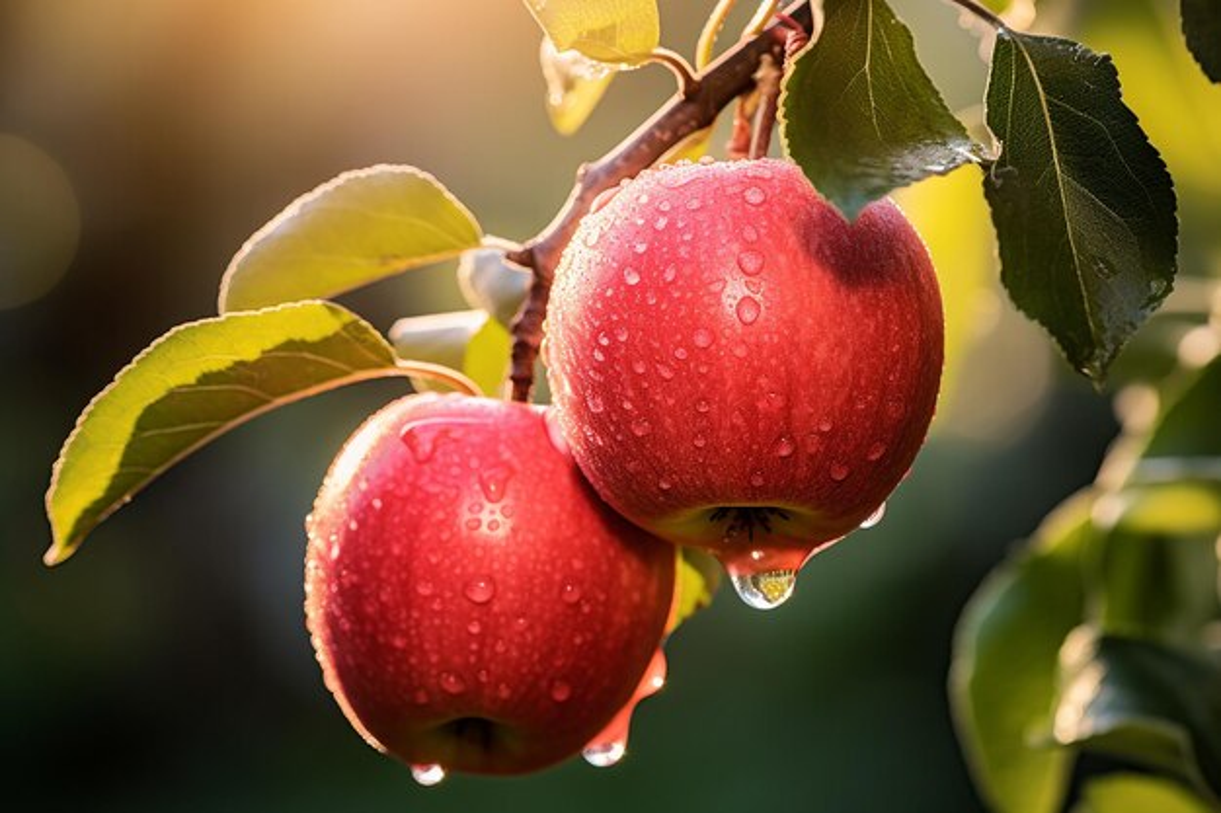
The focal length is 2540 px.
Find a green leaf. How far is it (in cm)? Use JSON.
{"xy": [201, 400], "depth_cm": 48.1}
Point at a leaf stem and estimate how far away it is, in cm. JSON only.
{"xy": [439, 375], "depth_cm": 51.7}
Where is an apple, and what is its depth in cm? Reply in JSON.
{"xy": [744, 363], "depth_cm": 42.4}
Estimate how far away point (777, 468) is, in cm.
42.9
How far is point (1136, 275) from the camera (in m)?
0.416
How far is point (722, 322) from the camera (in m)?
0.423
